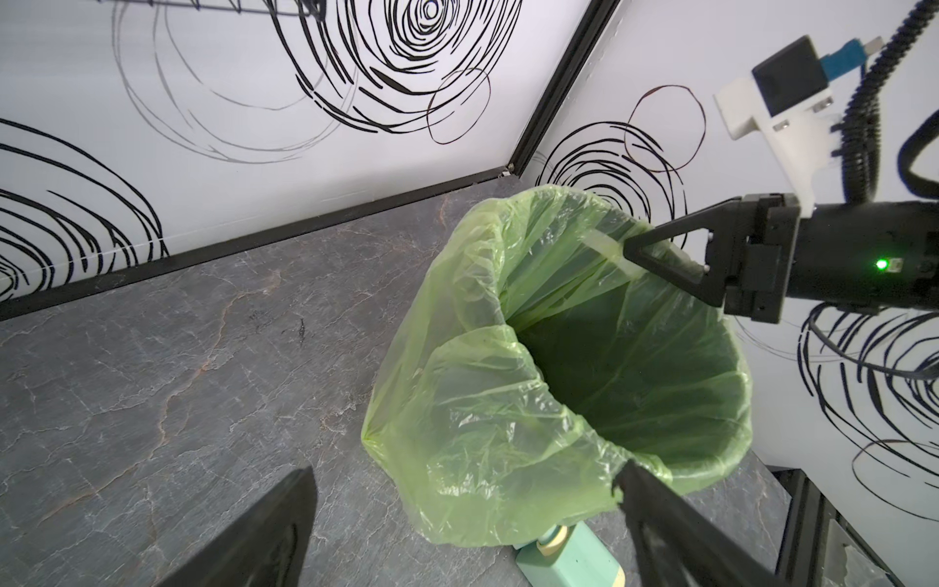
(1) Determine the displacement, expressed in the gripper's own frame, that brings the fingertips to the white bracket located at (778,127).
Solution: 7.3 inches right; 3.3 inches up; 6.0 inches forward
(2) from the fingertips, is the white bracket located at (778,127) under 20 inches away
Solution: yes
